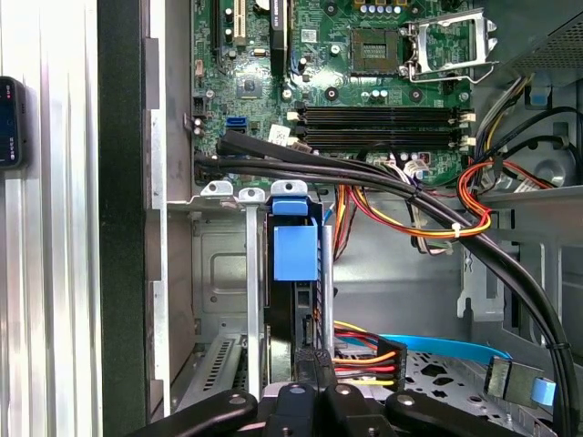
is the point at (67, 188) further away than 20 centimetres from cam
Yes

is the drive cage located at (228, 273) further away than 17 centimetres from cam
Yes

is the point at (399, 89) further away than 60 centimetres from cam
No

